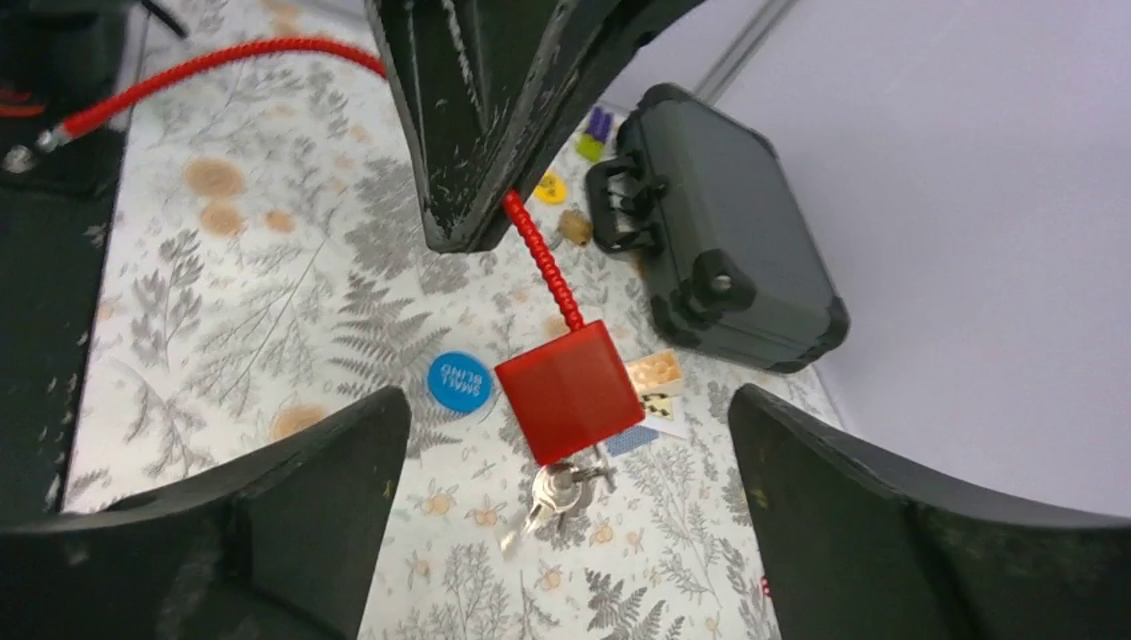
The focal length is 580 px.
- width across the red lock near column 567, row 386: 3 centimeters
- camera-to-red lock near column 567, row 386 distance: 16 centimeters
